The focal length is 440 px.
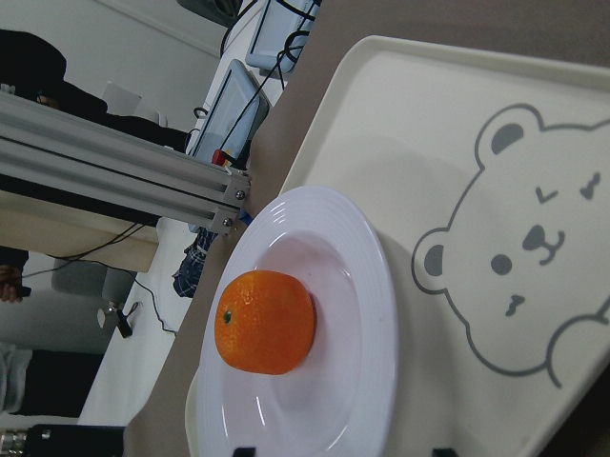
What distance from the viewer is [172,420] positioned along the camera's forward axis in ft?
1.564

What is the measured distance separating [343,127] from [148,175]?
194 millimetres

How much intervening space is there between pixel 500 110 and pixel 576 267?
89 mm

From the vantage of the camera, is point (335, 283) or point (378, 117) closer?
point (335, 283)

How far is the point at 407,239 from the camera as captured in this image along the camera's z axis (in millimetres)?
255

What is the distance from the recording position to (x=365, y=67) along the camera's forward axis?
33.6 centimetres

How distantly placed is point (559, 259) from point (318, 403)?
0.156m

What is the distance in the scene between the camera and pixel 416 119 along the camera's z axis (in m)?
0.273

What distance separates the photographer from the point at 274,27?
0.745 metres

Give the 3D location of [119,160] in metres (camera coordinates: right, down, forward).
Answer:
(-0.169, -0.061, 0.400)

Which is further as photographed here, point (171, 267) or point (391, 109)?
point (171, 267)

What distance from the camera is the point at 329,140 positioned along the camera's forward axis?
0.354m

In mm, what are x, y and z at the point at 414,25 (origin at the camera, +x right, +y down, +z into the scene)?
(73, -138, 300)

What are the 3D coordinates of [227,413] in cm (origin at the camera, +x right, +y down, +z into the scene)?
(-5.5, 13.0, 30.5)

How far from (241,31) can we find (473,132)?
871mm

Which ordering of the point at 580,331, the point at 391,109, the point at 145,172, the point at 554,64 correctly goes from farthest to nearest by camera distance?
the point at 145,172 → the point at 391,109 → the point at 554,64 → the point at 580,331

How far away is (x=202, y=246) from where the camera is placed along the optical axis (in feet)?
2.339

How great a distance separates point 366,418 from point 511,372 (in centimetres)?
6.4

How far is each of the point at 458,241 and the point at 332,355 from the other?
0.331 feet

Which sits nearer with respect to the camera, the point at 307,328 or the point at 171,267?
the point at 307,328

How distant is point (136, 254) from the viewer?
109.7 cm

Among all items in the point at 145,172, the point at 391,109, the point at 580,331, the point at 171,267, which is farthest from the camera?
the point at 171,267

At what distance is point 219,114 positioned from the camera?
0.869 metres
